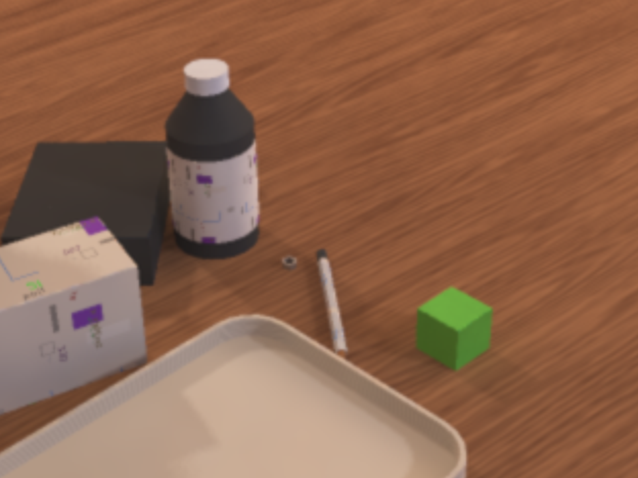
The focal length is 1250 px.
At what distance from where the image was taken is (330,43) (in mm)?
1199

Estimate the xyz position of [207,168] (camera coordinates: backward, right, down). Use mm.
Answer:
(-866, -77, -49)

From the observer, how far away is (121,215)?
2.899 feet

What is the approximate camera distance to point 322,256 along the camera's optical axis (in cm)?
90.1

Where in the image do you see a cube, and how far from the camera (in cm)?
(452, 327), 79.5 cm

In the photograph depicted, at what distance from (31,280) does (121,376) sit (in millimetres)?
93

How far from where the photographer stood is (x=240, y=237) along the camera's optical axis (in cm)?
90.8

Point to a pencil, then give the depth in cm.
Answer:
[332, 303], 85.7 cm

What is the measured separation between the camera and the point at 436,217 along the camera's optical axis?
954 mm

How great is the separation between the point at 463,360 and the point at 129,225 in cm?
24.5

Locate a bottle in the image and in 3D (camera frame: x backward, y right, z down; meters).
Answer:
(211, 166), at (-0.865, -0.074, -0.050)

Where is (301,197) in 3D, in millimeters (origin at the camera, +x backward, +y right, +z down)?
(-979, -14, -32)

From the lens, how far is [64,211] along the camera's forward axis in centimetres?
88.9

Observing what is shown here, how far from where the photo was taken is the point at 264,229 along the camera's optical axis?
942 millimetres

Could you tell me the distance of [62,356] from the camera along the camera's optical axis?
775 mm
